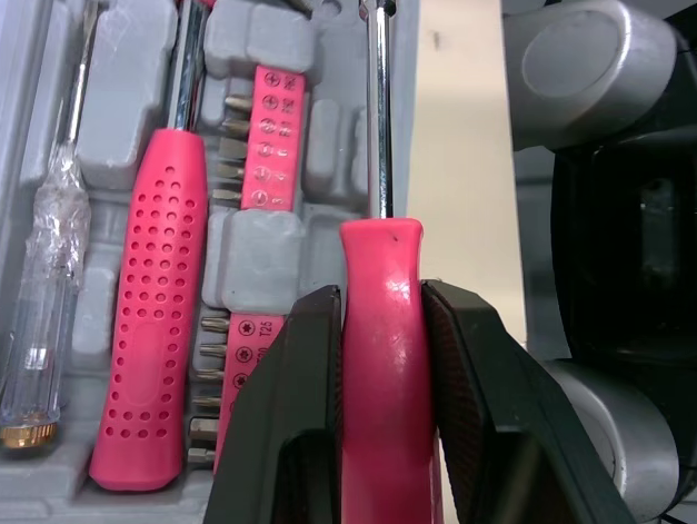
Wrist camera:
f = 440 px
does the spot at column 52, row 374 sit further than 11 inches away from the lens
no
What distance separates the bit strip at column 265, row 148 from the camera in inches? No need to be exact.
5
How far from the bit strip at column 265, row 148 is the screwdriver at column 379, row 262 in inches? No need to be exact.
3
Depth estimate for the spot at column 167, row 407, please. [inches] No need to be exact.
5
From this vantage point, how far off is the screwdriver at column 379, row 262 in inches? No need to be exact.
3
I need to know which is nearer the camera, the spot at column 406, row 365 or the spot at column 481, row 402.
spot at column 481, row 402
